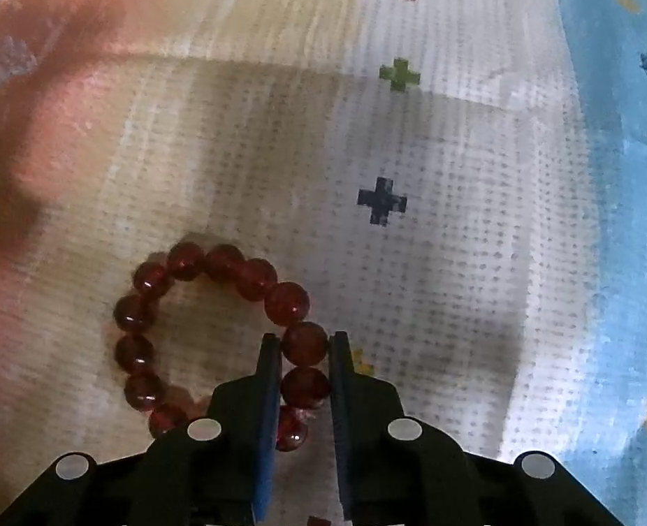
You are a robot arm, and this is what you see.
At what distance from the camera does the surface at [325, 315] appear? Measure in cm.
roughly 13.3 cm
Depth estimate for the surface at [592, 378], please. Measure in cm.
roughly 13.0 cm
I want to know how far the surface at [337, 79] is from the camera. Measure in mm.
roughly 154 mm
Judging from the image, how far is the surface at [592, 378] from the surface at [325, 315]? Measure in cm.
roughly 10.0 cm
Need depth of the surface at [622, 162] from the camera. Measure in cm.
roughly 14.9 cm
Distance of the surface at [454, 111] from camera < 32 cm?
yes
